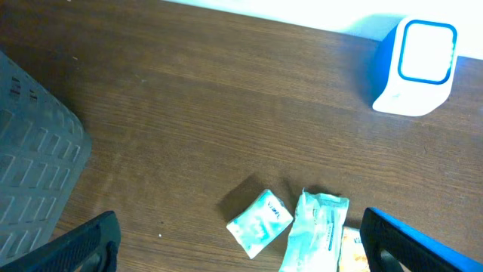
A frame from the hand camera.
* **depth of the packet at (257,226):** 0.316 meters.
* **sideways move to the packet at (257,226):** 0.021 meters right.
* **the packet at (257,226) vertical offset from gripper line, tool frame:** 0.171 meters down.
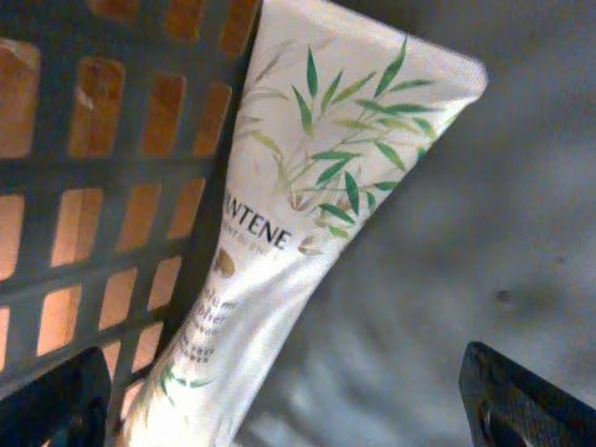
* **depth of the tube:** 0.110 meters.
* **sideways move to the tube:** 0.020 meters right.
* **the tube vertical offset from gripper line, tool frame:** 0.056 meters up.
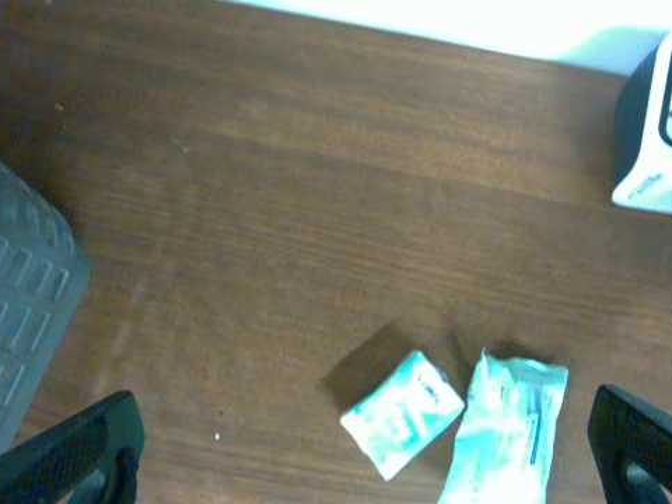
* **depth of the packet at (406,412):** 0.317 meters.
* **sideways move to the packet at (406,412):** 0.026 meters right.
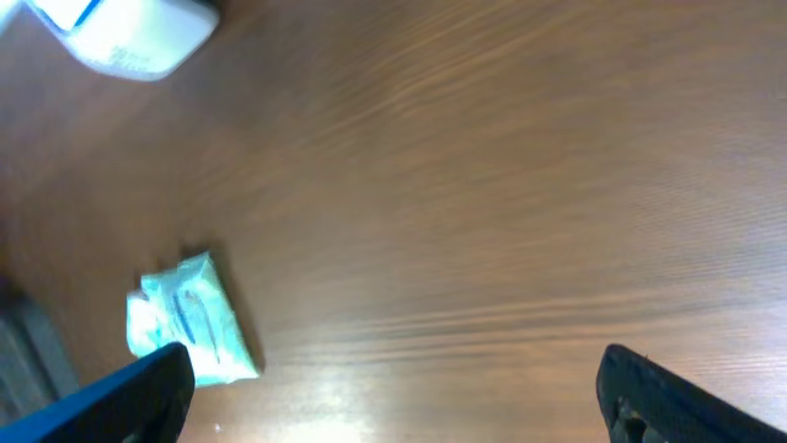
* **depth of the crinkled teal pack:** 0.349 meters.
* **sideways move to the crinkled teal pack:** 0.185 meters left.
